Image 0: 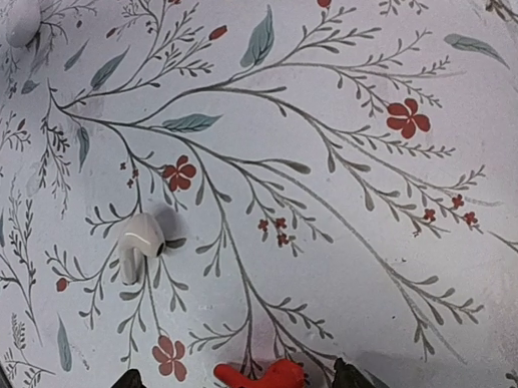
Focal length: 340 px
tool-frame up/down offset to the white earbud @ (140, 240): up by 2.3 cm
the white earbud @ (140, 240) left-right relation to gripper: left
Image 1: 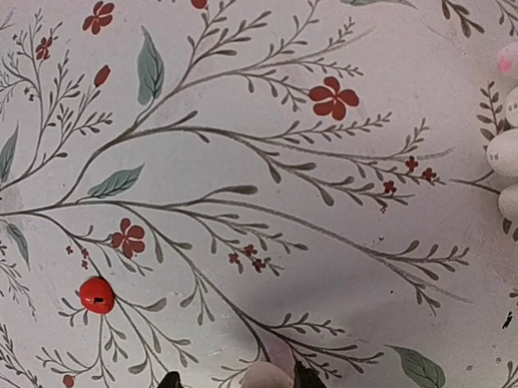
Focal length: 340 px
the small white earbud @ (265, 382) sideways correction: right by 0.9 cm
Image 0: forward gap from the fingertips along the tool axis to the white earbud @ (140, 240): 4.6 cm
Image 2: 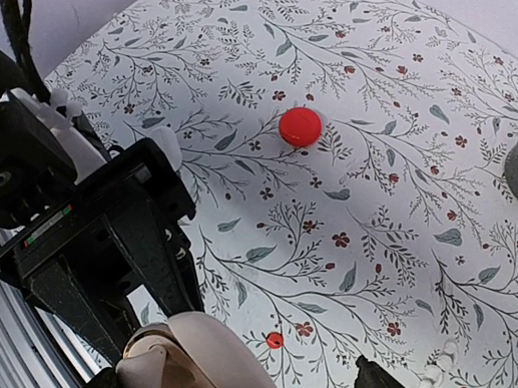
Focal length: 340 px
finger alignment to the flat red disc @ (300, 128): right by 7.2 cm, up by 1.3 cm
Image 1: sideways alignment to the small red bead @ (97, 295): left by 5.7 cm
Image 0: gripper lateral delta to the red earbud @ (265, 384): right by 0.8 cm
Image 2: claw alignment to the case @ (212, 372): left by 0.8 cm, up by 0.2 cm
